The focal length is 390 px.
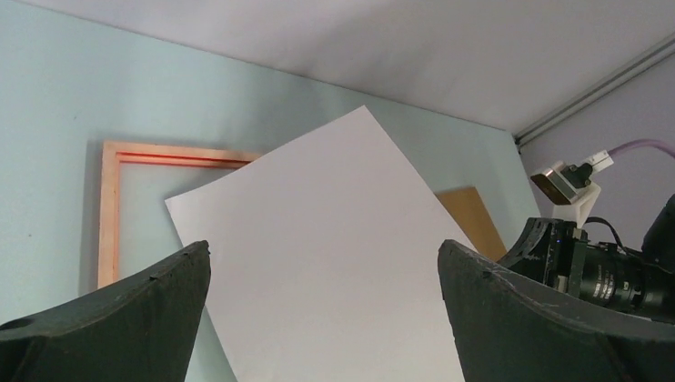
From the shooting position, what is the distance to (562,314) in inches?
3.06

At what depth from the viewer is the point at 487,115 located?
953mm

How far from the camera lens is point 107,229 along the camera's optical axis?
449 millimetres

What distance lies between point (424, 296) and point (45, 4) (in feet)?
2.10

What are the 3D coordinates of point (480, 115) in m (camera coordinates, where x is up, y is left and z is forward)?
(0.180, -0.340, 0.943)

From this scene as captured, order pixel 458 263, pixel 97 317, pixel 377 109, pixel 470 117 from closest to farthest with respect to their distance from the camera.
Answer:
1. pixel 97 317
2. pixel 458 263
3. pixel 377 109
4. pixel 470 117

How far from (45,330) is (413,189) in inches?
16.76

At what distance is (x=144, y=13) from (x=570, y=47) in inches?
30.24

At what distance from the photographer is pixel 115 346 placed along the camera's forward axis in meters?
0.08

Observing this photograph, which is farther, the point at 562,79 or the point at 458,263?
the point at 562,79

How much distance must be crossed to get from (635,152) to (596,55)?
0.22 metres

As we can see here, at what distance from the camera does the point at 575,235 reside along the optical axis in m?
0.37

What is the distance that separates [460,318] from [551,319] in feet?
0.17

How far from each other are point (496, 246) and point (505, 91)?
0.34m

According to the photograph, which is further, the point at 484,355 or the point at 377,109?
the point at 377,109

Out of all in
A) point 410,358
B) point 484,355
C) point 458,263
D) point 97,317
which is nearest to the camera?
point 97,317

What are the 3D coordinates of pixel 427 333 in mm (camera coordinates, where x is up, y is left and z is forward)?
(-148, -93, 407)

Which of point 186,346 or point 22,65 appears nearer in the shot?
point 186,346

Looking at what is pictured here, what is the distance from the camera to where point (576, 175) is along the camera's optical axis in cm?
38.0

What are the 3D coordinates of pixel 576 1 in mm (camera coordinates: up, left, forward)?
(320, -403, 673)

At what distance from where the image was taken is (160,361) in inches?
4.04

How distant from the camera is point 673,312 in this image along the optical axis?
0.34m

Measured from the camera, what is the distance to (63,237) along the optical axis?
435 mm
